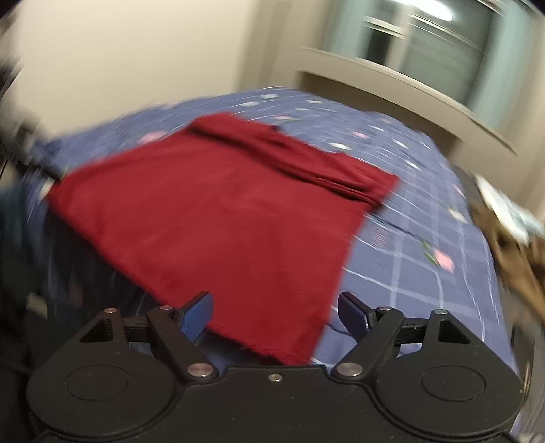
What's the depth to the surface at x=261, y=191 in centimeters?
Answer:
34.0 centimetres
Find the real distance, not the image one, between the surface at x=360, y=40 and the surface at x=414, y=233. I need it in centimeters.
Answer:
221.3 centimetres
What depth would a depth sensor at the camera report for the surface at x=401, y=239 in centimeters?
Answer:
35.6 centimetres
